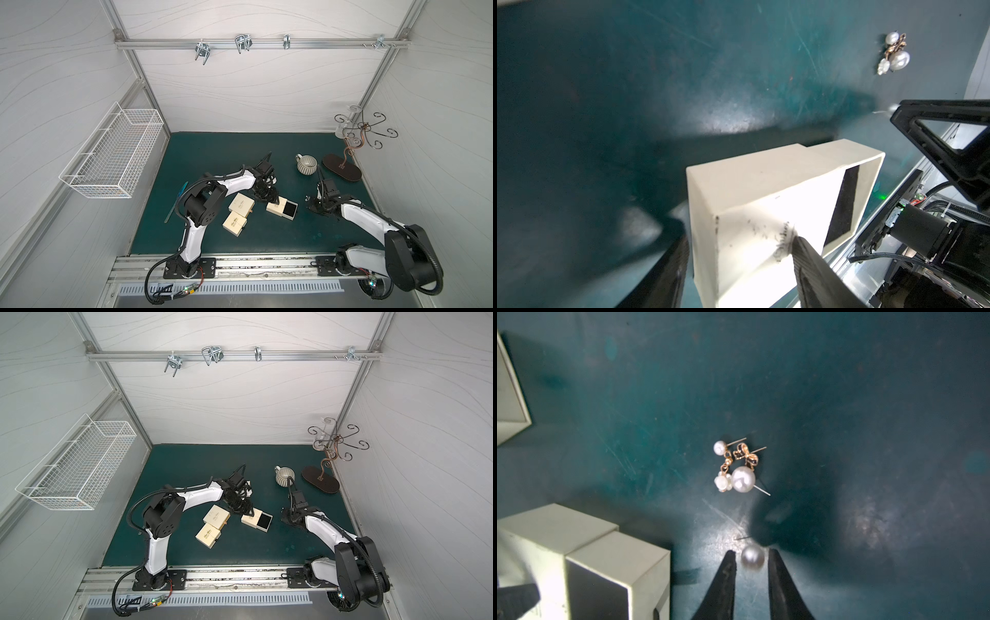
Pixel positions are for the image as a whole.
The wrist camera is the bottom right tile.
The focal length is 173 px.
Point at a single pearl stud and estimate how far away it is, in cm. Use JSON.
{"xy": [752, 558], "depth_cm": 11.1}
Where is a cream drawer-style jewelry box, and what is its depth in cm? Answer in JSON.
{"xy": [603, 565], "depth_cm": 10.6}
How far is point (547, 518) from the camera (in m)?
0.138
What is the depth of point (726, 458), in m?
0.106
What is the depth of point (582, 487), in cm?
14.9
